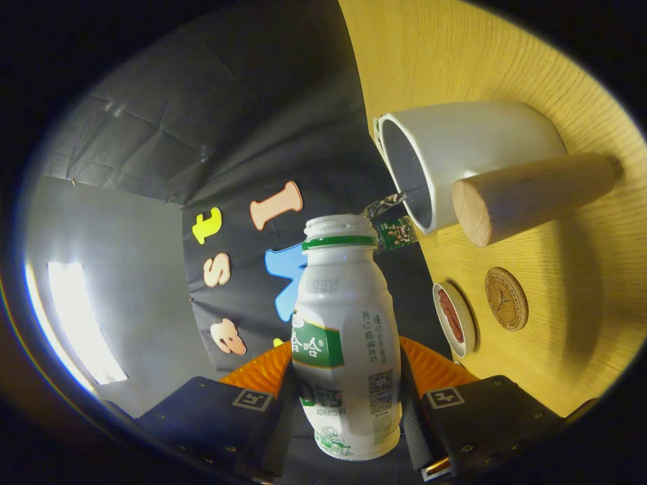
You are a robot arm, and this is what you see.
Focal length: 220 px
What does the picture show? A fisheye view shows a gripper holding a white bottle, with colourful letter shapes on a dark sheet and several items on a wooden surface.
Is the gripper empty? No, it's holding a bottle.
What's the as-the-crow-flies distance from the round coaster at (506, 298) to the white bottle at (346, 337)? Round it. 0.22 m.
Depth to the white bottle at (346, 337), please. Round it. 0.09 m.
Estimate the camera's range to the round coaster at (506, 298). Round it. 0.18 m.
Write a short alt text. A gripper holds a white and green bottle near a wooden surface with a pale container and a round wooden disc.
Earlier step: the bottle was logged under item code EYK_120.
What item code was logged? The bottle was logged under item code EYK_120.
